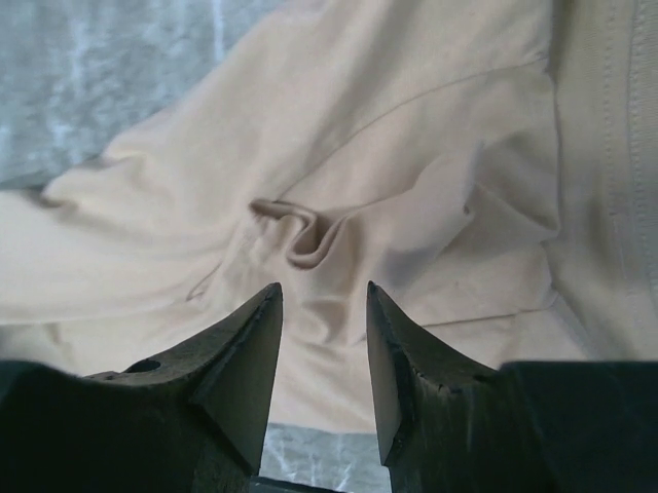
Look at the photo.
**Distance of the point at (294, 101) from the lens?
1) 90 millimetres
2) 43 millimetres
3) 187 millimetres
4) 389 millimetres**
3

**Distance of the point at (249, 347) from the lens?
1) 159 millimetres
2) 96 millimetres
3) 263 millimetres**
2

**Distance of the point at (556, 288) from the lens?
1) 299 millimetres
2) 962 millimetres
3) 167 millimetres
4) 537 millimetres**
3

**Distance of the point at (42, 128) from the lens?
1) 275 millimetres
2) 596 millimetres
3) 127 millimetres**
1

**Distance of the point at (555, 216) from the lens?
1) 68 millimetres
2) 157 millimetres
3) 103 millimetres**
2

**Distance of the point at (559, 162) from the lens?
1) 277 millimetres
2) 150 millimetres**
2

